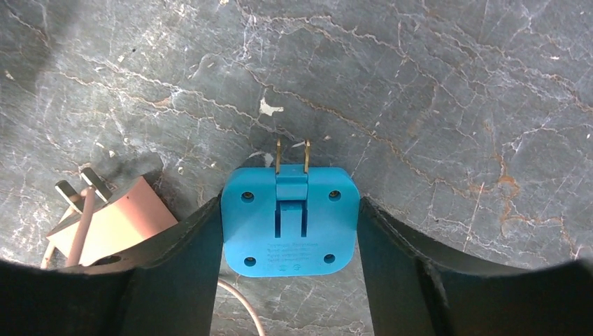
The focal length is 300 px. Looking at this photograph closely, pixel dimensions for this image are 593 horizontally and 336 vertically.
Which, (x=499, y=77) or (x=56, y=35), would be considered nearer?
(x=56, y=35)

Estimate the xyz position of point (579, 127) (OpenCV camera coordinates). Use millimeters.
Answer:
(147, -22, 155)

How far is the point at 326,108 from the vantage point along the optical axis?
0.139m

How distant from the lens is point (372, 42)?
0.426ft

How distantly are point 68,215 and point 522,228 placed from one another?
24.4 centimetres

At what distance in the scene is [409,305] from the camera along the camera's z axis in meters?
0.075

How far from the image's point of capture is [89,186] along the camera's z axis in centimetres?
13.1

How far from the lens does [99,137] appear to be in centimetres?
13.5

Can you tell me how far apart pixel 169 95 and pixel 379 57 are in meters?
0.093

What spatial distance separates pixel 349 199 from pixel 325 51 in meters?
0.066

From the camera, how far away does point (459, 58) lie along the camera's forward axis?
13.6cm

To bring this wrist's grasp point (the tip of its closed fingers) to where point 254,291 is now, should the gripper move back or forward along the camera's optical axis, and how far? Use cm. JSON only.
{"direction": "forward", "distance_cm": 2.9}

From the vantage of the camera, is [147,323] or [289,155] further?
[289,155]

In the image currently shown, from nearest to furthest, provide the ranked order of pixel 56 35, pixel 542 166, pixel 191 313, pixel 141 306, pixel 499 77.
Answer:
pixel 141 306 < pixel 191 313 < pixel 56 35 < pixel 499 77 < pixel 542 166

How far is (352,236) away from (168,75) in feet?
0.367

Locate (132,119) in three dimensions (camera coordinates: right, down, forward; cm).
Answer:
(-7.2, -2.2, 13.4)

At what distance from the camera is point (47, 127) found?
13.2cm

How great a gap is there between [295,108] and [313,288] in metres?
0.109

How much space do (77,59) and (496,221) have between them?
0.738ft

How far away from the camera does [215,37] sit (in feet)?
0.406

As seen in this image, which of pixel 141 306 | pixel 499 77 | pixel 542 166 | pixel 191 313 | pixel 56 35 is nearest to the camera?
pixel 141 306

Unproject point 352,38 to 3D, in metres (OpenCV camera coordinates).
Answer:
(0.025, -0.056, 0.129)

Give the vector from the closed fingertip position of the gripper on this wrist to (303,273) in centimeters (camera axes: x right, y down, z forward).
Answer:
(0.6, 3.7, 0.6)

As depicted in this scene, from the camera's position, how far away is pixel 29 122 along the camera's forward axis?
0.428 ft

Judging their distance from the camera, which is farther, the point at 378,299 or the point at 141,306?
the point at 378,299

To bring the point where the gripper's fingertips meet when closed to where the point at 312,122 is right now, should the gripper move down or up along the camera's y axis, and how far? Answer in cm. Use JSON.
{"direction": "up", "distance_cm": 3.9}

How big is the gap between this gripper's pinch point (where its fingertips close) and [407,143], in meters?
0.064
